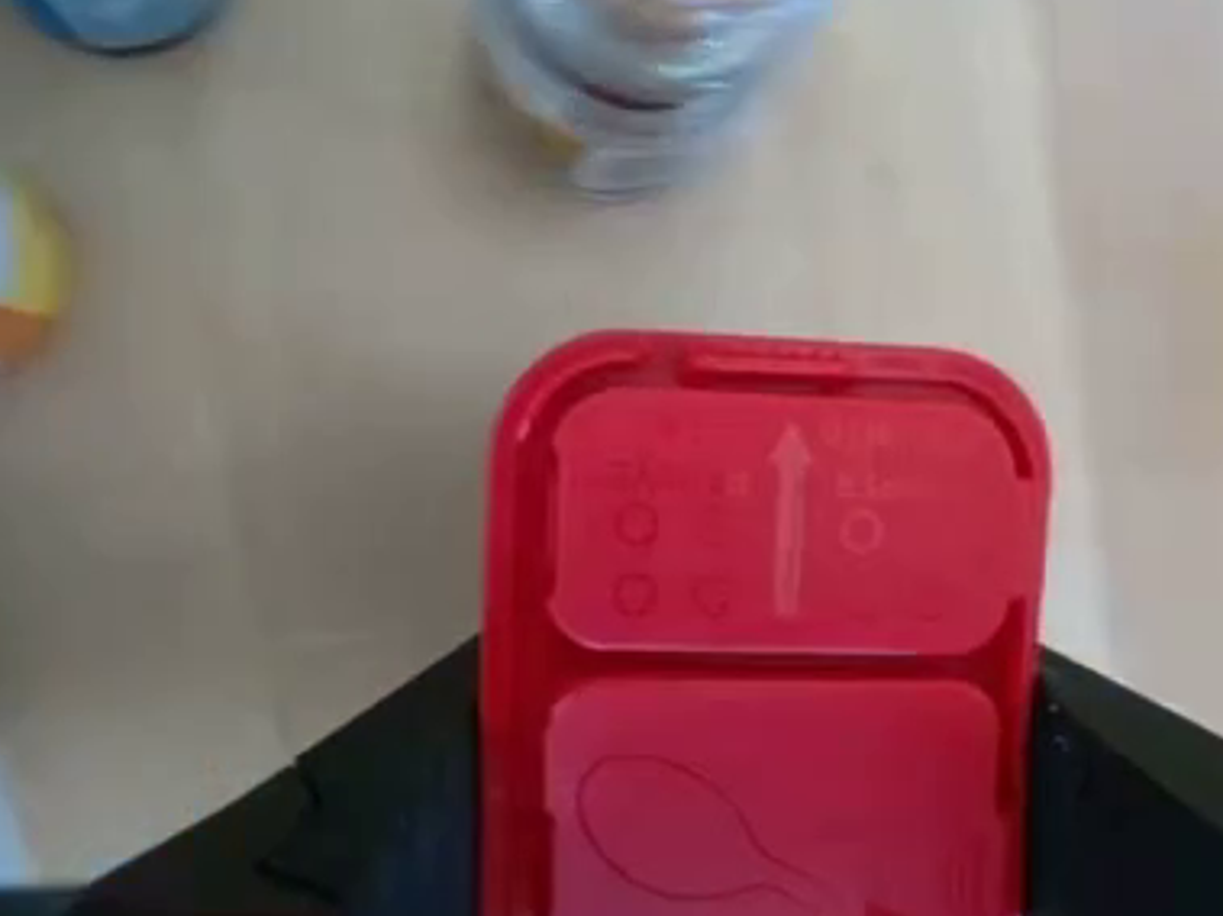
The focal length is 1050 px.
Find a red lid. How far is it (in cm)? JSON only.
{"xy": [769, 524], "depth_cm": 8.3}
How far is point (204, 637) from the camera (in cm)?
15.7
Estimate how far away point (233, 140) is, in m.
0.155
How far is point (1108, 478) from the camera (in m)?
0.185
